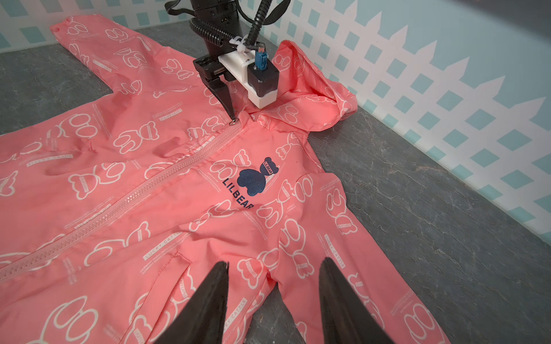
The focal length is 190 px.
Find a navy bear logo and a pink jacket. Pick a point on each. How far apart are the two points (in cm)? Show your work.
Navy bear logo: pixel (251, 179), depth ≈ 31.0 cm
Pink jacket: pixel (142, 191), depth ≈ 26.3 cm
Offset across the image ≈ 14.5 cm
Depth offset = 31.0 − 26.3 = 4.7 cm
Distance = √(offset across the image² + depth offset²) = √(14.5² + 4.7²) = 15.2 cm
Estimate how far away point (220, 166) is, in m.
0.312
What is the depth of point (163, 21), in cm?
59.6
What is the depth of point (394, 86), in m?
0.451
